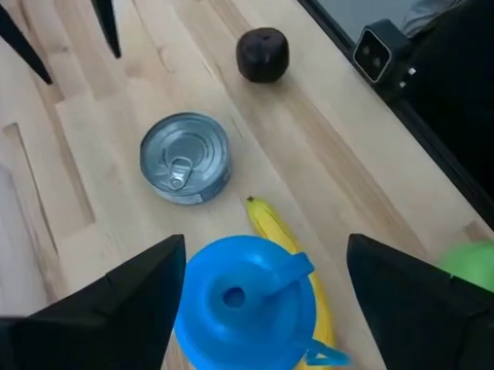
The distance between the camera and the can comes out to 31 centimetres.
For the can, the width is 8 centimetres.
